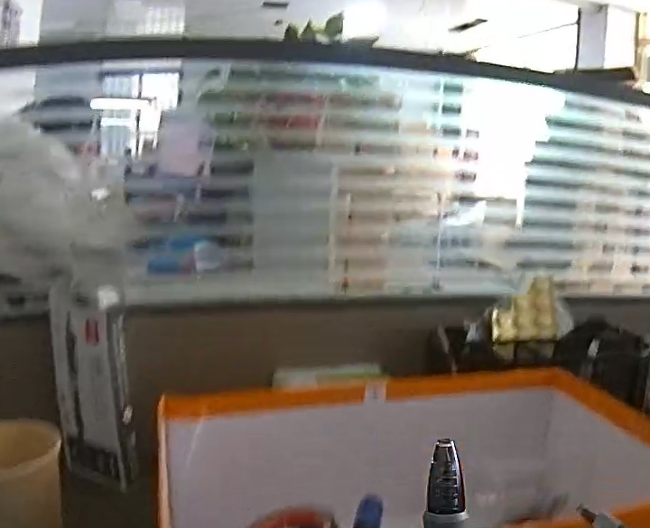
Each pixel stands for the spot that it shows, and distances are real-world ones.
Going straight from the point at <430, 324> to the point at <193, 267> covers 21.3 cm.
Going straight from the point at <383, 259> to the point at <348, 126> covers 11.8 cm.
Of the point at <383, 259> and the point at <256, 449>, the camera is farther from the point at <383, 259>.
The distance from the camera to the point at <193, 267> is 55.1 cm.
